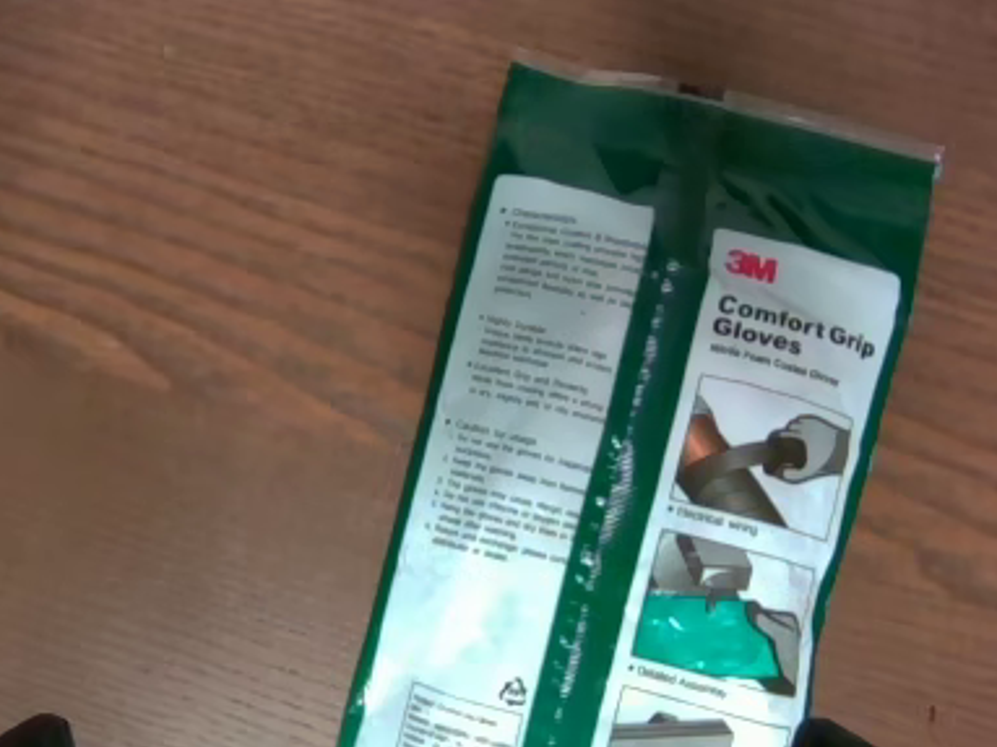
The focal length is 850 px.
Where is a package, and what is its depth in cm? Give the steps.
Position in the image: (693, 253)
Opposite edges: (404, 487), (830, 587)
Span in the image = sqrt((830 - 404)^2 + (587 - 487)^2) = 438 px
Actual span: about 13.0 cm
Distance = focal length * actual span / span in the image = 850 * 13.0 / 438 = 25.2 cm
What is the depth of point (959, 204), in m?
0.266
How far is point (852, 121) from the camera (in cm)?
27.0
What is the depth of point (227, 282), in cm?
27.5
